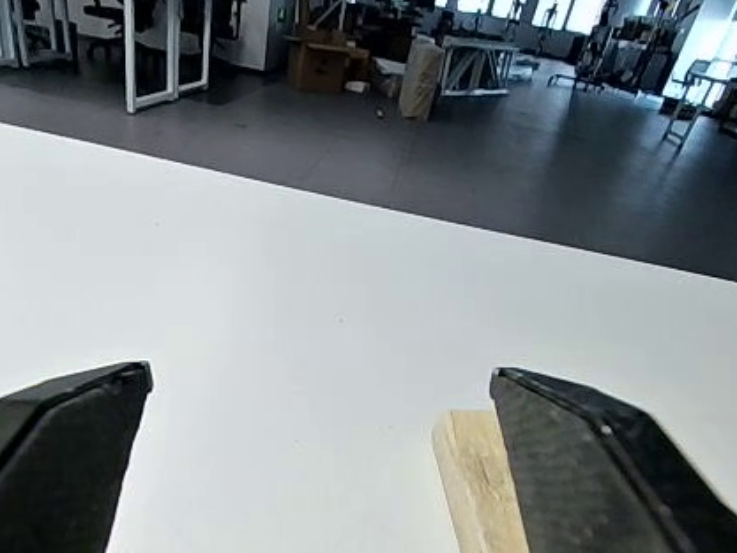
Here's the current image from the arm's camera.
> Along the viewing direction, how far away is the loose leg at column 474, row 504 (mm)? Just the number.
176
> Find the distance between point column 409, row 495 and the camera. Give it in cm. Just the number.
20.0
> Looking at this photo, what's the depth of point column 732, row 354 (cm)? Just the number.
36.5
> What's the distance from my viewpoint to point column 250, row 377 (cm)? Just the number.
24.6
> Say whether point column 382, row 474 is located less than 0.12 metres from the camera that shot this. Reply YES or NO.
NO
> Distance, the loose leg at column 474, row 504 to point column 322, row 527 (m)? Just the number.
0.054
